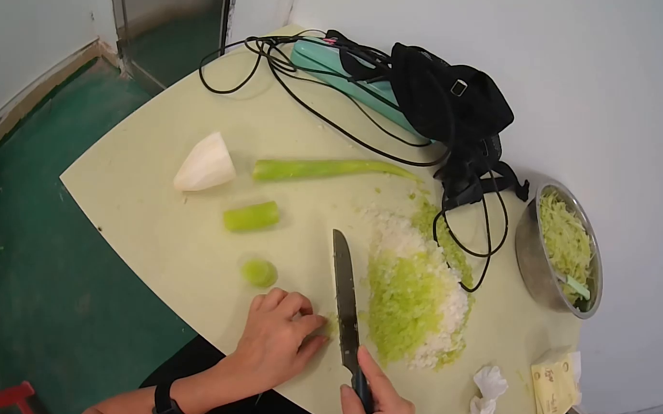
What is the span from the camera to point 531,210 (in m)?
0.480

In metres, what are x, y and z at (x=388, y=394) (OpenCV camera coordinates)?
(0.053, 0.167, 0.223)

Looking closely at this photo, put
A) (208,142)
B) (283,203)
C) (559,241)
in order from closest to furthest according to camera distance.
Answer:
(208,142) < (283,203) < (559,241)

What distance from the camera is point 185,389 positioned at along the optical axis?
23.6 centimetres

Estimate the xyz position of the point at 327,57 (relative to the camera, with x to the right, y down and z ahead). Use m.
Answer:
(-0.004, -0.280, 0.503)

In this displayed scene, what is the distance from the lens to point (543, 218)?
18.87 inches

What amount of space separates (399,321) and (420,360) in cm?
6.9

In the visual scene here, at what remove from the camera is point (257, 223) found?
350 millimetres

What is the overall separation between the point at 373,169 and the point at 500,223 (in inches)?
10.83

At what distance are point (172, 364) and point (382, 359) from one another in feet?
1.262

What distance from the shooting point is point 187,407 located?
226 millimetres

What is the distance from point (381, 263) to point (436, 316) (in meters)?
0.102

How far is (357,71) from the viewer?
0.490 m

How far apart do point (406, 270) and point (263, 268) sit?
179 millimetres

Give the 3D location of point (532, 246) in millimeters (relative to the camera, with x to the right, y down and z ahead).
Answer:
(355, 65, 430)

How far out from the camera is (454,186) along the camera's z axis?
47.3 cm

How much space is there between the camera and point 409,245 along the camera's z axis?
378 millimetres

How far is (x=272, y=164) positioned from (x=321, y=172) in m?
0.070

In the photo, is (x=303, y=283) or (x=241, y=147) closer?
(x=303, y=283)

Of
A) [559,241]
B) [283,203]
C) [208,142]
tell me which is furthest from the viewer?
[559,241]

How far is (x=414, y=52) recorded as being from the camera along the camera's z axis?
1.109 feet
